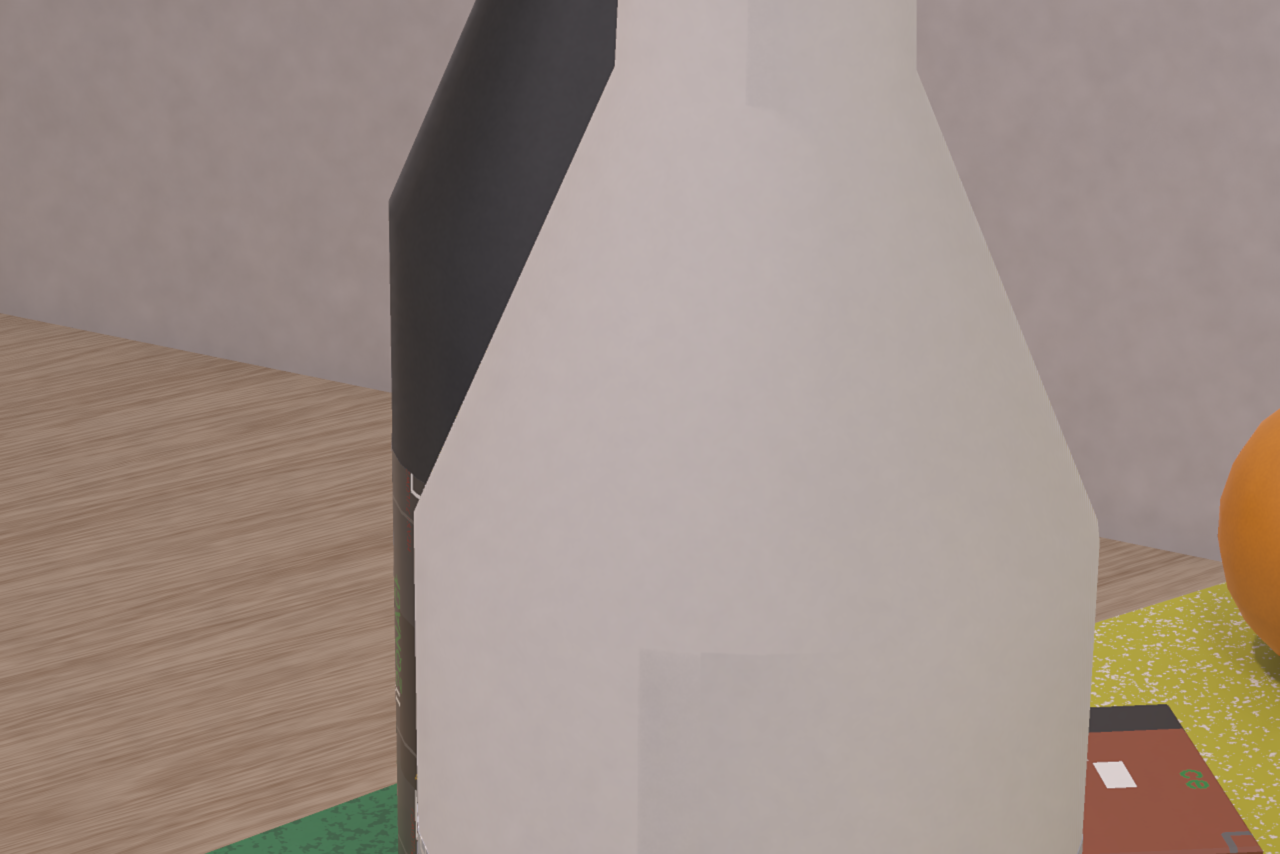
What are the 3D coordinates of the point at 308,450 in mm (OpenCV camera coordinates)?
(-330, 23, 3401)

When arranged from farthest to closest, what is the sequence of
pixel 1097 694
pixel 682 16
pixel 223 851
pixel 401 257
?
pixel 1097 694 > pixel 223 851 > pixel 401 257 > pixel 682 16

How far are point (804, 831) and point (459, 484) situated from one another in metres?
0.053

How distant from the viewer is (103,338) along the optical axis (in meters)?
3.727

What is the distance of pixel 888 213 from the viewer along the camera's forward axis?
35.1 centimetres

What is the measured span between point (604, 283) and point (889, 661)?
4.9 centimetres

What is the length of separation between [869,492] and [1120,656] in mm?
474

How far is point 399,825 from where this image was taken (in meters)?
0.523

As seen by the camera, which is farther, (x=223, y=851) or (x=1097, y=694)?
(x=1097, y=694)

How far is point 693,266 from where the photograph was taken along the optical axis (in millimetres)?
348

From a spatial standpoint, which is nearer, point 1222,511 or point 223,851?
point 223,851

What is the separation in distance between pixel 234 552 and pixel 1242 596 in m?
2.415

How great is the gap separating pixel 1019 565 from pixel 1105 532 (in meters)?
2.869

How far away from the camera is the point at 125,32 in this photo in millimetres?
3604

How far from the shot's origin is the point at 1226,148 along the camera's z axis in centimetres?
302.4

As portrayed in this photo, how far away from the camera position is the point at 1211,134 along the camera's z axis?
119.17 inches

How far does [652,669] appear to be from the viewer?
34.7cm

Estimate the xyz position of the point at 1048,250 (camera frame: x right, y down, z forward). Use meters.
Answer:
(0.375, -0.162, 3.140)

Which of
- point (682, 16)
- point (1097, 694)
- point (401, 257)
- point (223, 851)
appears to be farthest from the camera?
point (1097, 694)

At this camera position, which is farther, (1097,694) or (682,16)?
(1097,694)

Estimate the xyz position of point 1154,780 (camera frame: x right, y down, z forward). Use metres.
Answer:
(0.103, 0.071, 0.686)

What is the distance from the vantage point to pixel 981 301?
0.360 metres

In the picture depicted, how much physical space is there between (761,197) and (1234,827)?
351 mm
